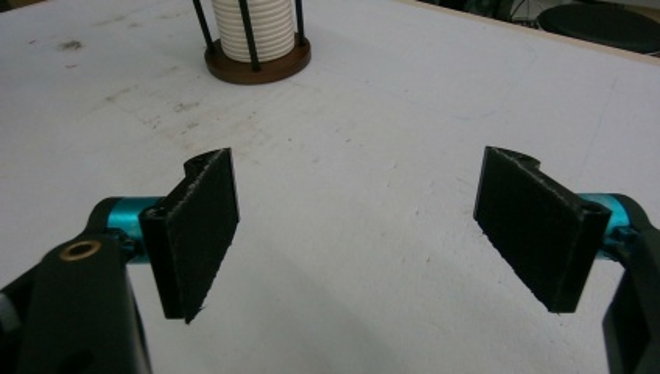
From the camera, how far is the spot at (450, 251) (cm)? Reply in plain English.

From where the picture was taken, the spot at (450, 251) is about 18.9 cm away.

Check the photo: how much farther is the spot at (268, 35) than the spot at (313, 335) (cm)? Reply in plain English.

Along the optical axis, the spot at (268, 35) lies beyond the spot at (313, 335) by 14.7 cm.

Tell me how much more distant the spot at (77, 28) is than the spot at (637, 184). Answer in cm. Reply in plain English.

The depth offset of the spot at (77, 28) relative to the spot at (637, 184) is 19.2 cm.

Tell me the distance between the camera and the spot at (618, 89). Answer in cm. Reply in plain English.

The spot at (618, 89) sits 29.5 cm from the camera.

If I drew a straight line from the spot at (618, 89) to the spot at (349, 24), how long would it be (cm)? Reply in plain English.

Taking depth into account, the spot at (618, 89) and the spot at (349, 24) are 27.8 cm apart.

Next, the distance between the spot at (77, 28) and the spot at (450, 251). Answer in cm. Reply in plain English.

Between the spot at (77, 28) and the spot at (450, 251), the distance is 49.5 cm.

Give me the range from the camera to the spot at (349, 24). Answer in cm. Reply in plain English.

The distance from the camera to the spot at (349, 24) is 40.5 cm.

